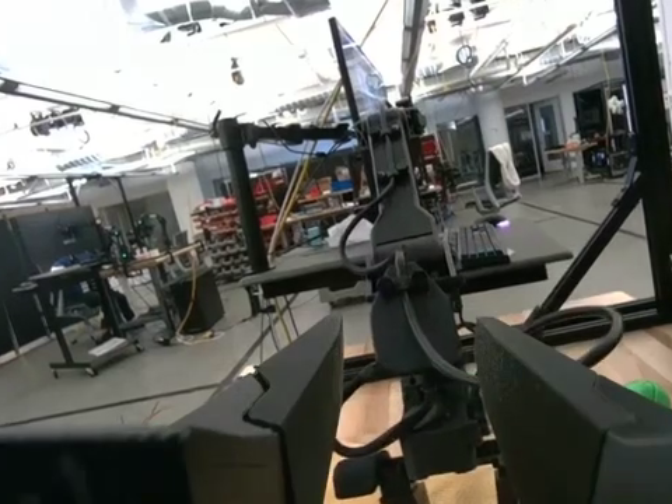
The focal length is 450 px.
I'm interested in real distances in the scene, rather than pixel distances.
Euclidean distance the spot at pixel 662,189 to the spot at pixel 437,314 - 22 inches
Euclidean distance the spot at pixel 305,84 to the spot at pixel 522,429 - 211 inches
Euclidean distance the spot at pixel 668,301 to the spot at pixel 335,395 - 31 inches
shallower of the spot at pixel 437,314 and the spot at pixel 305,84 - The spot at pixel 437,314
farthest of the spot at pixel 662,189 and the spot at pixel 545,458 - The spot at pixel 662,189
